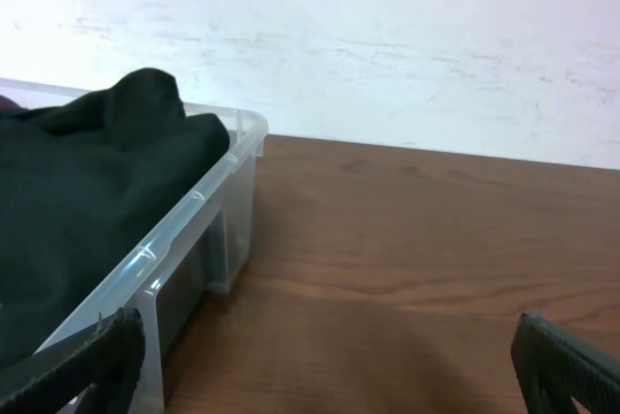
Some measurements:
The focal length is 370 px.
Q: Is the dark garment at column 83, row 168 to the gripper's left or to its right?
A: left
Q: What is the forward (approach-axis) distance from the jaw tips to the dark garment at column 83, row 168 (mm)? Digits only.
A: 129
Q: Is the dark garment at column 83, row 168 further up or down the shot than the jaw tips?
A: up
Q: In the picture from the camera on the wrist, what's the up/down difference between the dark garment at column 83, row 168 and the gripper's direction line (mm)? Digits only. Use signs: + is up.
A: 2
